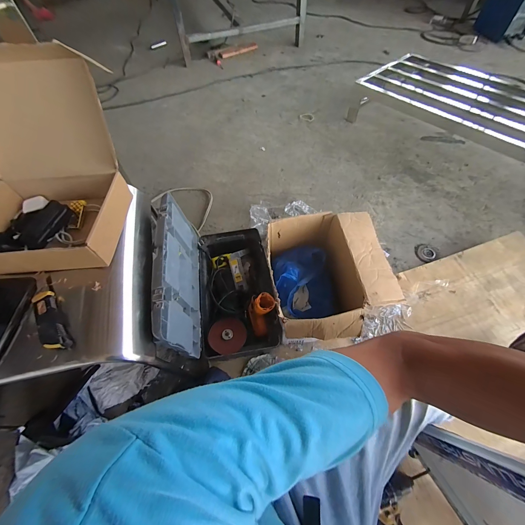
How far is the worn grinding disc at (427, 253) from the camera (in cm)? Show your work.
Edge pixels: (414, 253), (437, 253)
Actual size across the line of sight ~ 8.8 cm
Size in the image = 437 - 414 = 23 px
Focal length ~ 260 px
Distance from the camera = focal length * actual size / size in the image = 260 * 8.8 / 23 = 99.5 cm
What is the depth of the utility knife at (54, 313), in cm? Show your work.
Edge pixels: (48, 275), (70, 348)
Actual size across the line of sight ~ 13.7 cm
Size in the image = sqrt((70 - 48)**2 + (348 - 275)**2) = 76 px
Distance from the camera = focal length * actual size / size in the image = 260 * 13.7 / 76 = 46.9 cm
